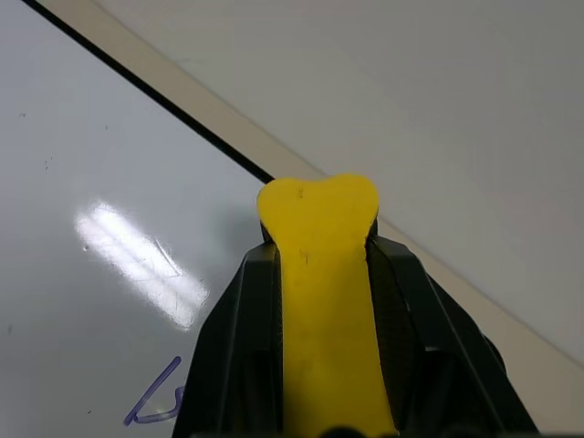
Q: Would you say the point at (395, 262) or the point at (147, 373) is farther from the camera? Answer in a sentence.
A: As for the point at (395, 262) and the point at (147, 373), the farther away is the point at (147, 373).
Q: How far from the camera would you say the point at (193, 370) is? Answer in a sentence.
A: The camera sees the point at (193, 370) at a depth of 6.2 cm.
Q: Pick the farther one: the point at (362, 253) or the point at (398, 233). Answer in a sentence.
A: Comparing the point at (398, 233) and the point at (362, 253), the more distant object is the point at (398, 233).
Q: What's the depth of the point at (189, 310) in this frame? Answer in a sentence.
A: The camera sees the point at (189, 310) at a depth of 12.8 cm.
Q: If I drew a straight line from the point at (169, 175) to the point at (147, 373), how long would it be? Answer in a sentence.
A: The point at (169, 175) and the point at (147, 373) are 7.3 cm apart.
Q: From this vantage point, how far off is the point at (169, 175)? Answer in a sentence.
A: In this image, the depth of the point at (169, 175) is roughly 14.4 cm.
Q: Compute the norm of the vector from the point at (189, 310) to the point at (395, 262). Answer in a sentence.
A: The segment joining the point at (189, 310) and the point at (395, 262) has a length of 7.9 cm.
